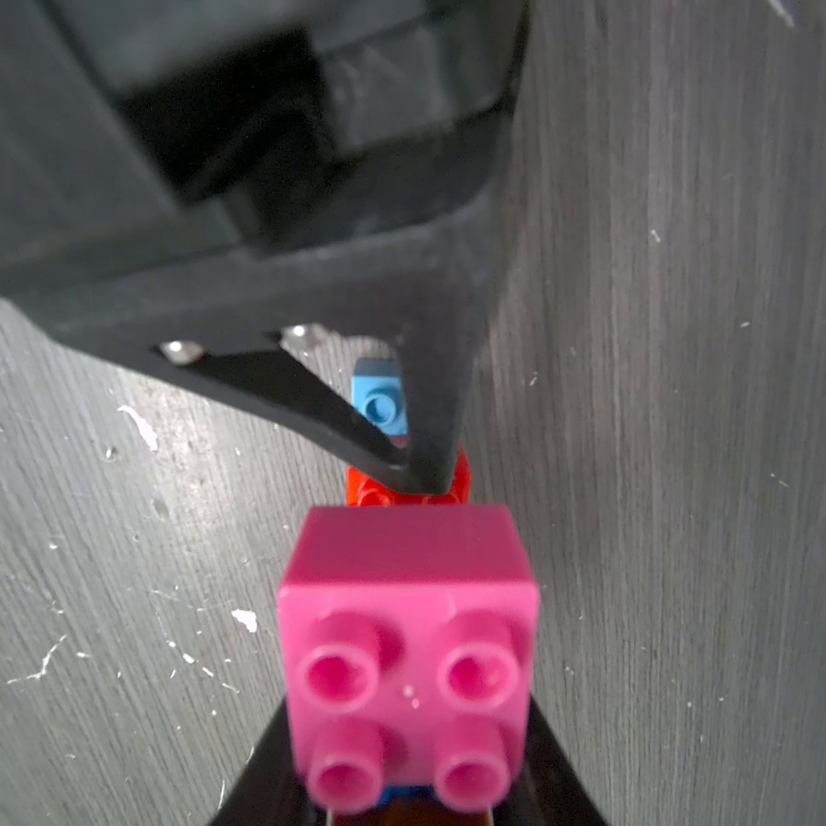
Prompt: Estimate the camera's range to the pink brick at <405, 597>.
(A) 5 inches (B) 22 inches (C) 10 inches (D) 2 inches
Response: D

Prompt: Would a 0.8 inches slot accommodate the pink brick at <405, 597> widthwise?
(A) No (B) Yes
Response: A

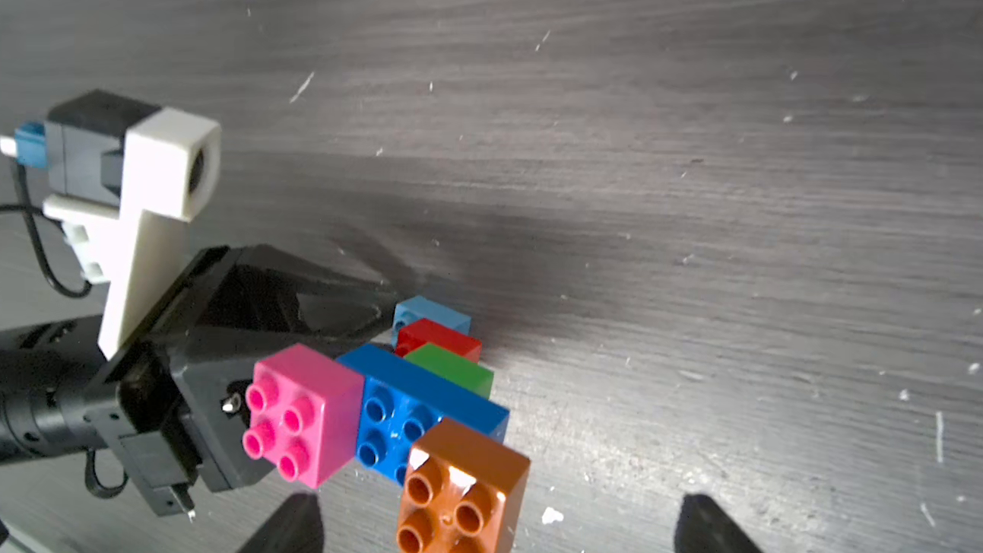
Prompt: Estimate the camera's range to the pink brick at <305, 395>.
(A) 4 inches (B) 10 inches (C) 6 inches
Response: C

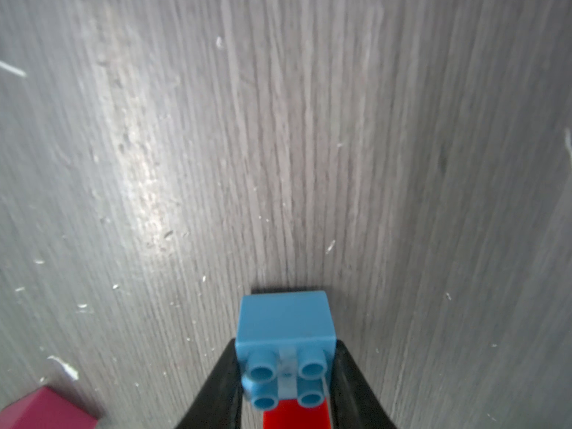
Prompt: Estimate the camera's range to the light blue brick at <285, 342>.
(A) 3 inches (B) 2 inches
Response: A

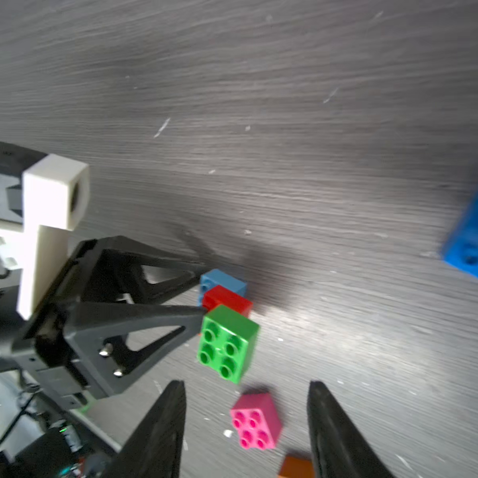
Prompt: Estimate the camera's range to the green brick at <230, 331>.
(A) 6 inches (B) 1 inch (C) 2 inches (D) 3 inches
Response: A

